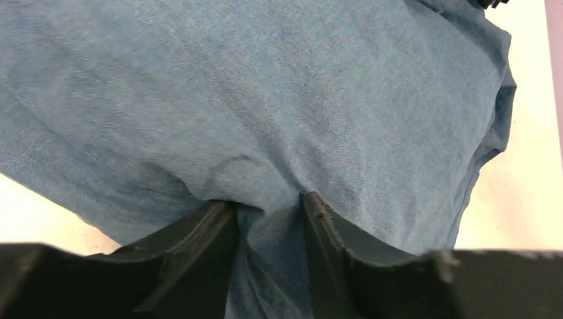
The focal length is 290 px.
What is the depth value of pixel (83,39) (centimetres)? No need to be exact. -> Roughly 11 centimetres.
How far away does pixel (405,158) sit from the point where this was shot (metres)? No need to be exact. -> That's 0.19 metres.
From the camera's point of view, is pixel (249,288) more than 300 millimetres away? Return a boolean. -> false
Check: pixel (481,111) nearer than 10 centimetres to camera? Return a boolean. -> false
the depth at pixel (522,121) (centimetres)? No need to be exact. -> I'd say 49 centimetres.
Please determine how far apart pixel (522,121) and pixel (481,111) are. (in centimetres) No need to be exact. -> My estimate is 34 centimetres.
